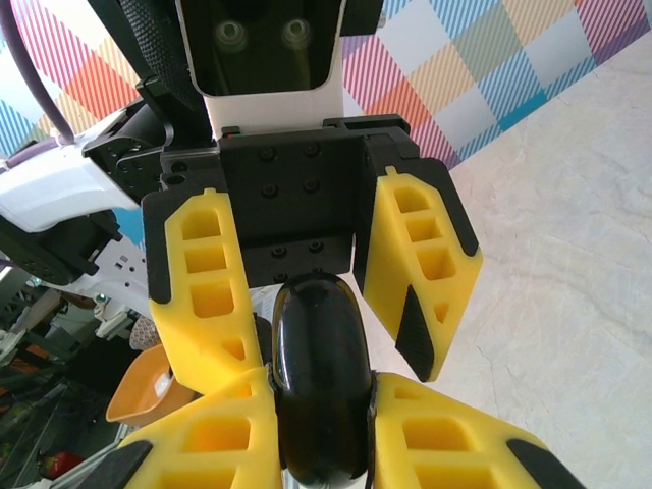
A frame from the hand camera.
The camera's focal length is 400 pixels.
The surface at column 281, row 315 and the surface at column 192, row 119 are 18 centimeters apart.
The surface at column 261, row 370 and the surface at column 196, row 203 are 6 centimeters apart.
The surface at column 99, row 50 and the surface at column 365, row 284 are 66 centimeters apart.
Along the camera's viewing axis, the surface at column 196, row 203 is 12 centimeters out.
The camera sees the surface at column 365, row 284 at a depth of 15 centimeters.
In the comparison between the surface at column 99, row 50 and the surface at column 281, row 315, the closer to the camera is the surface at column 281, row 315.
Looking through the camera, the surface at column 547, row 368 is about 39 centimeters away.
